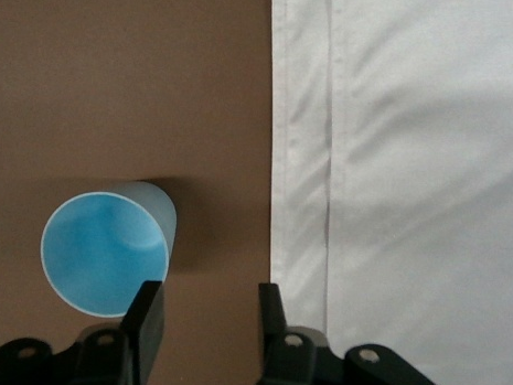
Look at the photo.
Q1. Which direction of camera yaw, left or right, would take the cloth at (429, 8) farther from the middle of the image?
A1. Left.

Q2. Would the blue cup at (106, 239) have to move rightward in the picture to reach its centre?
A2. Yes.

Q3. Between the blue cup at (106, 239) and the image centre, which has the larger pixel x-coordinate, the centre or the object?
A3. The centre.

